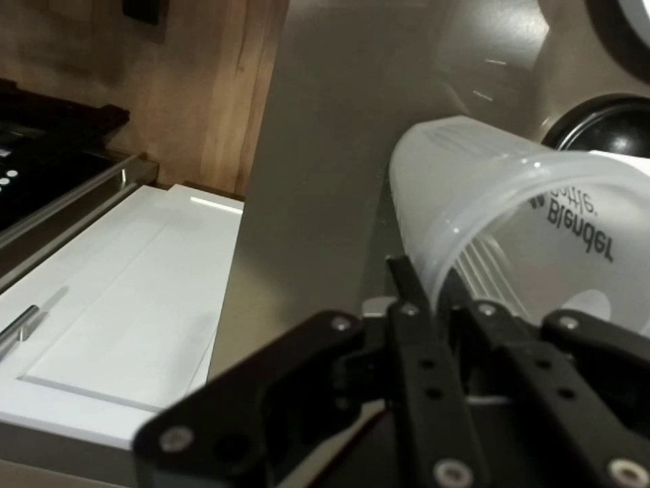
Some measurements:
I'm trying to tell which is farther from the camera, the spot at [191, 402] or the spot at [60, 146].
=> spot at [60, 146]
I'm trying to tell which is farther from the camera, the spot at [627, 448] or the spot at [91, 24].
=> spot at [91, 24]
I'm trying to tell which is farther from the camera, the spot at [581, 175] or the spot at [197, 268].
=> spot at [197, 268]
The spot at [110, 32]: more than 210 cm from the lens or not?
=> no
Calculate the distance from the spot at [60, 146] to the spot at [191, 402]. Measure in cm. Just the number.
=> 113.1
